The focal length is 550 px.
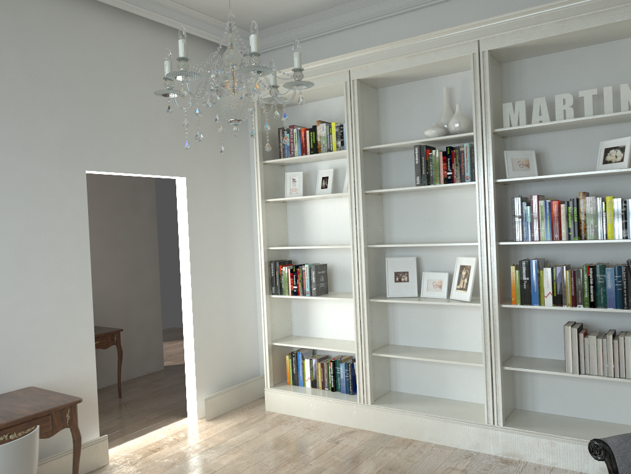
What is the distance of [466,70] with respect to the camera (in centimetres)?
395

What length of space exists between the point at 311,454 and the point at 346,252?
1.64 metres

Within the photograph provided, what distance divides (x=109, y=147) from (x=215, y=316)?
1.68 meters

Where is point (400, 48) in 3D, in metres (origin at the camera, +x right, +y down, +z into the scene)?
(0.60, -1.32, 3.82)

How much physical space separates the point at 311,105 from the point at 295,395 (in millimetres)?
2454

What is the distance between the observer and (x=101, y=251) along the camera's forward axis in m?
5.66

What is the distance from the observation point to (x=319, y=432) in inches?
162

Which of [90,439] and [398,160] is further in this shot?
[398,160]

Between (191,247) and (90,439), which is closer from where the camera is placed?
(90,439)

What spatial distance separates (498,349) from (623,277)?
0.87 meters

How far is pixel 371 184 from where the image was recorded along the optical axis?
425 cm

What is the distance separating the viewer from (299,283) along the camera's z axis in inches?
179

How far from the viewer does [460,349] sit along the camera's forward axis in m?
4.08

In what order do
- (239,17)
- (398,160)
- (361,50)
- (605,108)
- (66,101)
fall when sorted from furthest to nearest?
(239,17)
(398,160)
(361,50)
(66,101)
(605,108)

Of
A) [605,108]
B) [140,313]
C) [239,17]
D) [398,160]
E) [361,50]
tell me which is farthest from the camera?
[140,313]

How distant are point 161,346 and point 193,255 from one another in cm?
218

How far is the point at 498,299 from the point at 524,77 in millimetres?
1529

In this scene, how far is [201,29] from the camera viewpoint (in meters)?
4.51

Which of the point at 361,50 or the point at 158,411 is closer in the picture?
the point at 361,50

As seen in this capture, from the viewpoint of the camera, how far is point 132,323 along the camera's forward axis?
5941 mm

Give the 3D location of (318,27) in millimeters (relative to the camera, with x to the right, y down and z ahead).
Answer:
(24, -1775, 4637)

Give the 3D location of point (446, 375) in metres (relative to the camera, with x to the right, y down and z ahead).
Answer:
(0.99, 1.05, 4.15)

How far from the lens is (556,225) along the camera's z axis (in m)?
3.40
